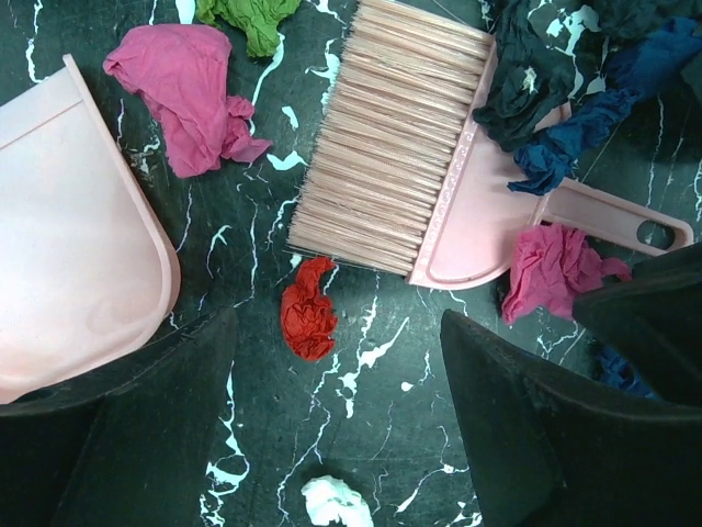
Going sideways from the right border of the picture to the pink brush at (406, 165), would the path cross the pink dustpan at (66, 243)'s horizontal position? No.
Panning a tight window horizontally from the red wad at (309, 309) toward the pink dustpan at (66, 243): is that a pan to the right or left? Left.
In a Cartesian frame with y pointing up over the image, would subtracting the y of the red wad at (309, 309) from the y of the pink brush at (406, 165) give a negative or positive number? Positive.
